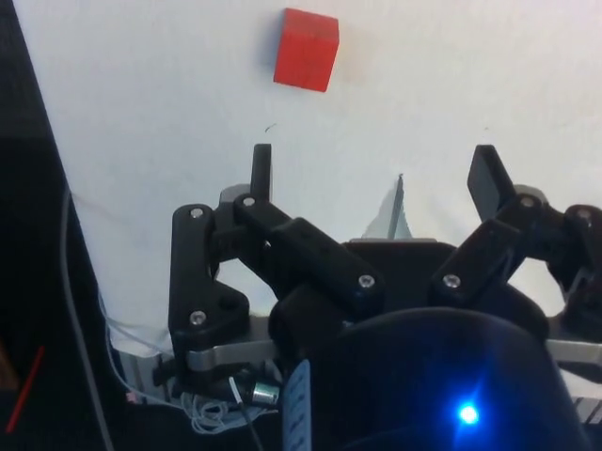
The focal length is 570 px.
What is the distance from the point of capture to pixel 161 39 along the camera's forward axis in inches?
21.26

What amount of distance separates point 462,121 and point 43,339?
879 mm

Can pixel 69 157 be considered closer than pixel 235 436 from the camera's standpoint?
Yes

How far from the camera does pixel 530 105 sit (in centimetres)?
57.9

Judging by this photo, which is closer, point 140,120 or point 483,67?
point 483,67

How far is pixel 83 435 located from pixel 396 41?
2.703ft

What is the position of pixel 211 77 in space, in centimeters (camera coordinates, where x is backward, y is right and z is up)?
(-56.4, -9.0, 15.6)

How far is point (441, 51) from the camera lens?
541 millimetres

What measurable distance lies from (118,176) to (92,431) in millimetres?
546

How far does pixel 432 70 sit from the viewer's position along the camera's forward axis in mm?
555

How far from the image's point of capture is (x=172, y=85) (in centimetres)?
57.1

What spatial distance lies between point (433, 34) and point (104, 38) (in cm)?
30.5

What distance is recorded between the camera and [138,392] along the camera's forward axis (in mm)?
947

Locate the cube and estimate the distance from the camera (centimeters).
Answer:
(307, 50), 49.0 centimeters

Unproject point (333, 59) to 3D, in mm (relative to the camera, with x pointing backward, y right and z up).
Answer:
(-495, 26, 152)

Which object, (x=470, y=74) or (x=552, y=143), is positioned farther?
(x=552, y=143)

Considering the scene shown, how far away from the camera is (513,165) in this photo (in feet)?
2.060

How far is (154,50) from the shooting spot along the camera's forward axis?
54.7cm
